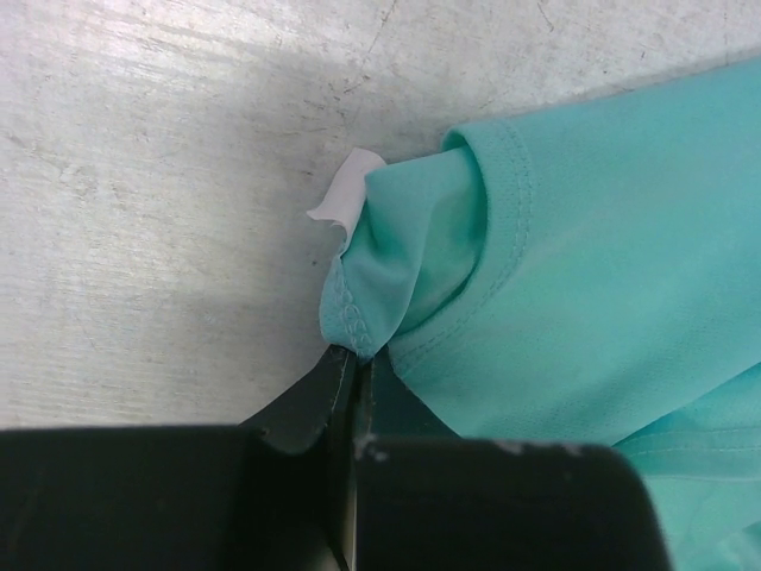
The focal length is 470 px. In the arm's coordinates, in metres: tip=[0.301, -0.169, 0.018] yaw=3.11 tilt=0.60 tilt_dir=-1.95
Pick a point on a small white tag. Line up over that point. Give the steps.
Small white tag: pixel (341, 205)
Spot straight below the gripper: (359, 339)
Gap right in the image ≈ -0.006 m
Gap up in the image ≈ 0.045 m
Image right, in the arm's axes = (cos(yaw), sin(yaw)) = (cos(3.11), sin(3.11)) = (-1.000, 0.032)
Image up, in the arm's axes = (-sin(yaw), cos(yaw)) = (-0.032, -1.000)
Move = gap right × image right + gap up × image up = -0.006 × (-1.000, 0.032) + 0.045 × (-0.032, -1.000) = (0.005, -0.045) m
Goal = tip + move = (0.301, -0.169) + (0.005, -0.045) = (0.306, -0.214) m
Distance to move = √(0.005² + (-0.045)²) = 0.045 m
Lined up before the move (within 0.02 m)? 0.045 ≥ 0.02, so no
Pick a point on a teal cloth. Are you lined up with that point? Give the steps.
Teal cloth: pixel (553, 273)
Spot straight below the gripper: (359, 339)
Gap right in the image ≈ 0.056 m
Gap up in the image ≈ 0.024 m
Image right, in the arm's axes = (cos(yaw), sin(yaw)) = (cos(3.11), sin(3.11)) = (-1.000, 0.032)
Image up, in the arm's axes = (-sin(yaw), cos(yaw)) = (-0.032, -1.000)
Move = gap right × image right + gap up × image up = 0.056 × (-1.000, 0.032) + 0.024 × (-0.032, -1.000) = (-0.057, -0.022) m
Goal = tip + move = (0.301, -0.169) + (-0.057, -0.022) = (0.244, -0.191) m
Distance to move = √((-0.057)² + (-0.022)²) = 0.061 m
Lined up (within 0.02 m)? 0.061 ≥ 0.02, so no
